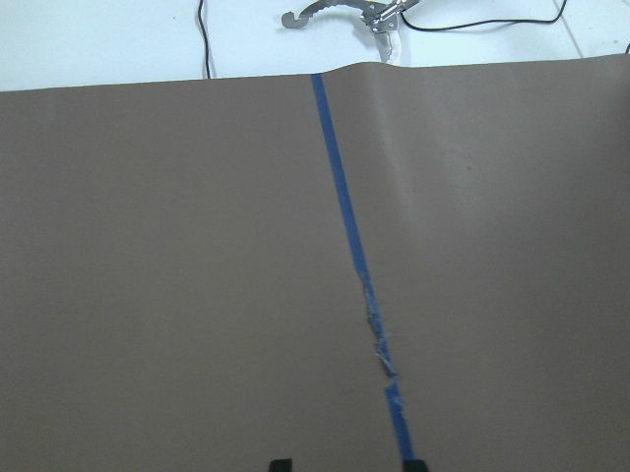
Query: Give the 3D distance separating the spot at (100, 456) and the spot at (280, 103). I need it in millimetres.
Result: approximately 307 millimetres
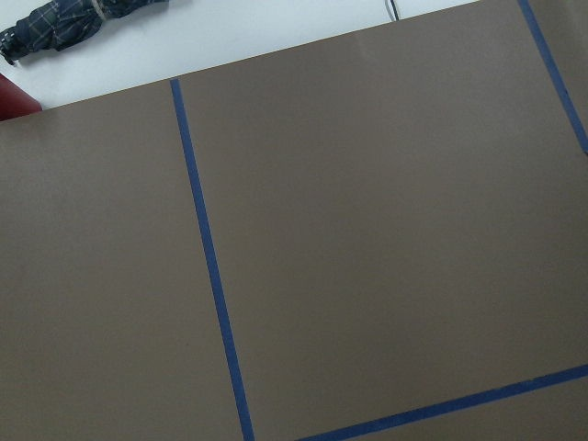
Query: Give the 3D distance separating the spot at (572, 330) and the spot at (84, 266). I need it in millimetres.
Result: approximately 481 millimetres
